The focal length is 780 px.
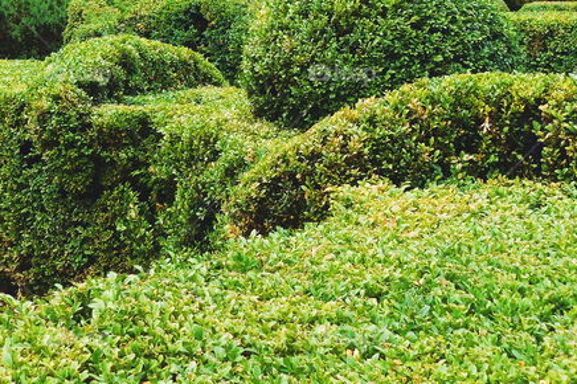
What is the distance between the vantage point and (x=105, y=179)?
581 cm

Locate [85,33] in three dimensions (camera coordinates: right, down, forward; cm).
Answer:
(-306, -240, 1165)

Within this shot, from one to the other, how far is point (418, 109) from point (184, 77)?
3753 mm

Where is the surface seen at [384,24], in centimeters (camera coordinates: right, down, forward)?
(65, -113, 514)

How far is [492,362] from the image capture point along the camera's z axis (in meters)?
2.29

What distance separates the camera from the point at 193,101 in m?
6.32

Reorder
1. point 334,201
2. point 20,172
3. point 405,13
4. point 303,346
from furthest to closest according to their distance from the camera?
point 20,172
point 405,13
point 334,201
point 303,346

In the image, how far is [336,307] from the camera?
8.73 feet

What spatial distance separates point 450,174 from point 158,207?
2.06 meters

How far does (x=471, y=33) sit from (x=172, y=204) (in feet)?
7.79

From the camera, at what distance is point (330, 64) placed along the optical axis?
17.2 ft

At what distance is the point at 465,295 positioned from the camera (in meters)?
2.74

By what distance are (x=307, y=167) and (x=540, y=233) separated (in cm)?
148

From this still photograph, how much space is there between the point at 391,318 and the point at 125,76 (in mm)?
4677

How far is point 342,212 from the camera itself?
3858 millimetres

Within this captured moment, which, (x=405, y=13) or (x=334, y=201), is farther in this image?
(x=405, y=13)

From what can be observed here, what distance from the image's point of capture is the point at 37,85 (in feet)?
19.6

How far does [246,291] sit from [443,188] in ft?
5.69

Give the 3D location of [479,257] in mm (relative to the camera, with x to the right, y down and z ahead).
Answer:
(763, 256, 3117)

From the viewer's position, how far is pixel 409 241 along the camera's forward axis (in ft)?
10.9

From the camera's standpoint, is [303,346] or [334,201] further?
[334,201]

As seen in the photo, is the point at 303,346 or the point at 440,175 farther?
the point at 440,175

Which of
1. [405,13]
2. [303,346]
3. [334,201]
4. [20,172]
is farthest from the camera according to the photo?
[20,172]
